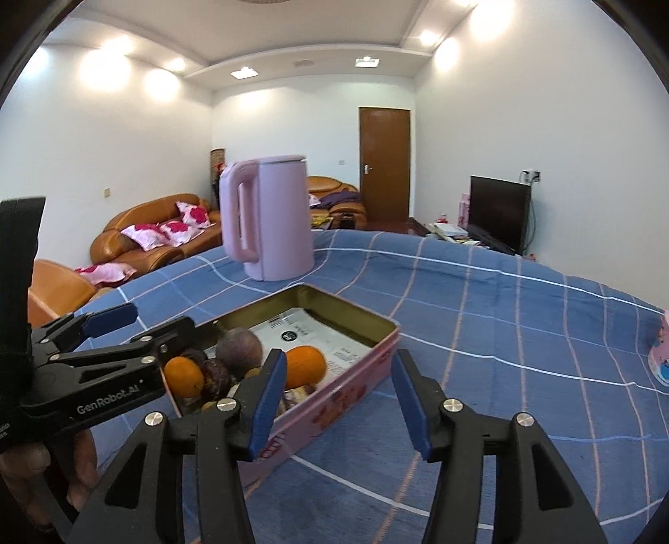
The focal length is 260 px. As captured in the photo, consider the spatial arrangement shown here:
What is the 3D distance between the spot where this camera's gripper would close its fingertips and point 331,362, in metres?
0.133

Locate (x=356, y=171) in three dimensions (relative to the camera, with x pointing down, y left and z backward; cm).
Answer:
(-193.9, -32.1, -398.5)

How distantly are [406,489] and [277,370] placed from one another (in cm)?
12.8

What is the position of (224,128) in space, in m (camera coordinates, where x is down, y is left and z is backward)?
(-2.830, 1.995, -3.596)

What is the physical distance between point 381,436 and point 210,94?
5.299 meters

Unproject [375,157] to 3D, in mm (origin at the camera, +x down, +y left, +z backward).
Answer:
(-2188, -638, -3894)

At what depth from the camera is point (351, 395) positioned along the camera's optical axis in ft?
0.636

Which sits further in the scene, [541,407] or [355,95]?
[355,95]

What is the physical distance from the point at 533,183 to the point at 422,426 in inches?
72.48

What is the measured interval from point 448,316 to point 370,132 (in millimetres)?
4305

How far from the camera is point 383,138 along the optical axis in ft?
12.307

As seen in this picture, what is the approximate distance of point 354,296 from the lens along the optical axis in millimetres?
380

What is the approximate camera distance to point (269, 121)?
11.799ft

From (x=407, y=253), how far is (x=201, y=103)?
4696 mm

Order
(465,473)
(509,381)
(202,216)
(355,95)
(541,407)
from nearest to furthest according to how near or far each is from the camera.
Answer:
(465,473) → (541,407) → (509,381) → (202,216) → (355,95)

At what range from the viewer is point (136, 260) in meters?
1.553

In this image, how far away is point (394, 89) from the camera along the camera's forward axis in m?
3.341

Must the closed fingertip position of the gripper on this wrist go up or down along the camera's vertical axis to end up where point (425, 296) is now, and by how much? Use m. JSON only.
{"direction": "up", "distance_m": 0.024}

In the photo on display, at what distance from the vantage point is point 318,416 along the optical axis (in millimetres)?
169

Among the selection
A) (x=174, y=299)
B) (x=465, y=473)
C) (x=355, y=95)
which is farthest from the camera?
(x=355, y=95)

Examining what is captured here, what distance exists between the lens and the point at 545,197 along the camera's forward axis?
43.85 inches

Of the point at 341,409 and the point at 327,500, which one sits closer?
the point at 327,500

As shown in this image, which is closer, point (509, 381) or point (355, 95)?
point (509, 381)

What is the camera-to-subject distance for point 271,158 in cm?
36.3

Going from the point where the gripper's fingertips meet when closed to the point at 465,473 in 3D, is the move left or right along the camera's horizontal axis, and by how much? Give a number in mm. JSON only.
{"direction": "right", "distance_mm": 32}

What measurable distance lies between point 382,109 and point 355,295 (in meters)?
4.410

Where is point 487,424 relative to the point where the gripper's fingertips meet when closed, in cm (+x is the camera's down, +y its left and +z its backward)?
(0.9, -5.0, 6.3)
